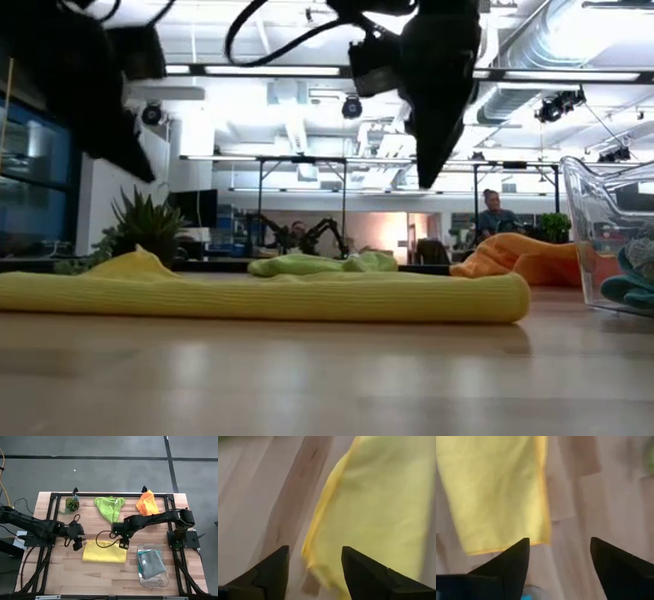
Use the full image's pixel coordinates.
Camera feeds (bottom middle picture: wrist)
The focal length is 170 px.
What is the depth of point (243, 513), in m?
0.22
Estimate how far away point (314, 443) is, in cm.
26.0
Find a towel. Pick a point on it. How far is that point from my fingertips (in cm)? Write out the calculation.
Where the fingertips would meet: pixel (319, 554), depth ≈ 11.0 cm
Towel: pixel (380, 508), depth ≈ 24.2 cm
Forward = object depth - fingertip depth = 24.2 - 11.0 = 13.2 cm
Right of the fingertips ≈ 10.1 cm
Down from the fingertips ≈ -4.3 cm
Distance = √(forward² + right² + down²) = √(13.2² + 10.1² + (-4.3)²) = 17.2 cm
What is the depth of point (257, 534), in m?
0.21
